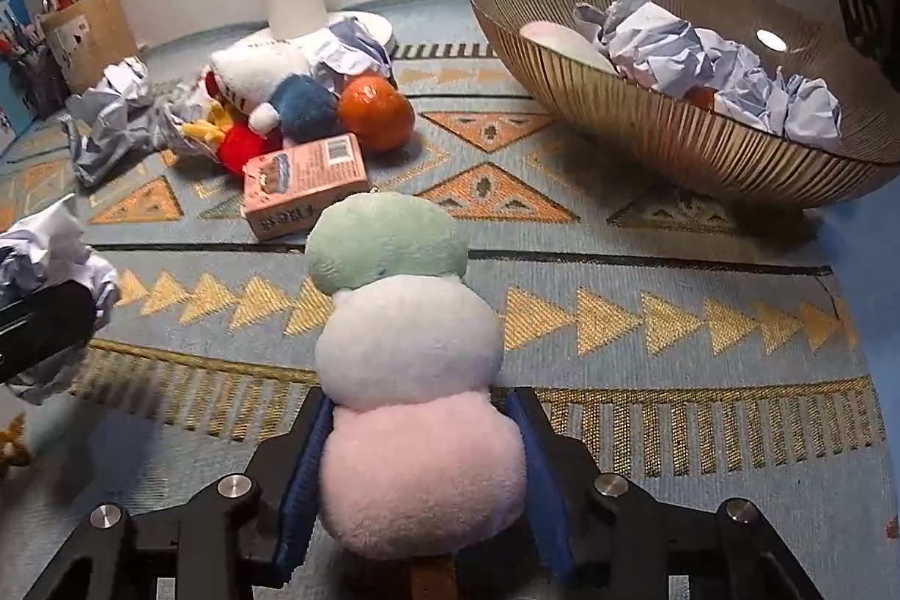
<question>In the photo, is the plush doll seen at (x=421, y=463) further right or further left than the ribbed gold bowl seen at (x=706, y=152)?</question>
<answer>left</answer>
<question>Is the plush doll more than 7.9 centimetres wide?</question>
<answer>no</answer>
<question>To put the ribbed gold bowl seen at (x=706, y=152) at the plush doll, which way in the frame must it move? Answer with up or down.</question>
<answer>down</answer>
